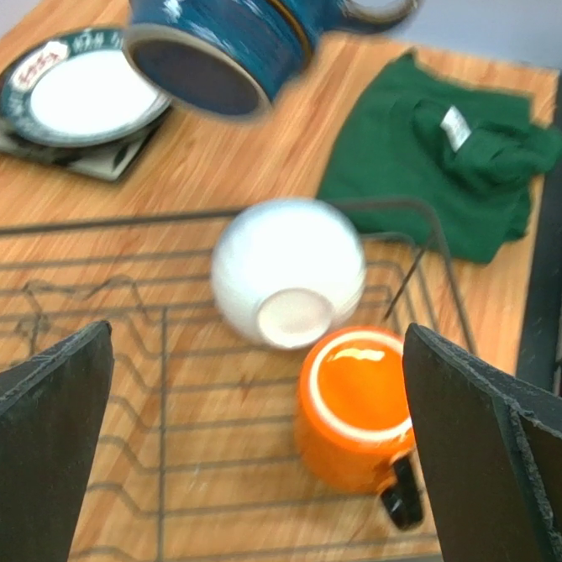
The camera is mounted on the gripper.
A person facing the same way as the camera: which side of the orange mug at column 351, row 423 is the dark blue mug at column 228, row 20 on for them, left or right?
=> left
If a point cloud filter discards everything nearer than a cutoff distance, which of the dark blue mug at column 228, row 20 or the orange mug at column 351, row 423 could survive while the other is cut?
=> the orange mug
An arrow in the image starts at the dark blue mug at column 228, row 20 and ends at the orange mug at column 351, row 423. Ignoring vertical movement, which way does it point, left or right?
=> right
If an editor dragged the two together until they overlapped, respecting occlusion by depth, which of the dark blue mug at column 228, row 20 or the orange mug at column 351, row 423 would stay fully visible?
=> the dark blue mug
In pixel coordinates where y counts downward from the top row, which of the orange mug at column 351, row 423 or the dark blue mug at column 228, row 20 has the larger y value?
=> the orange mug
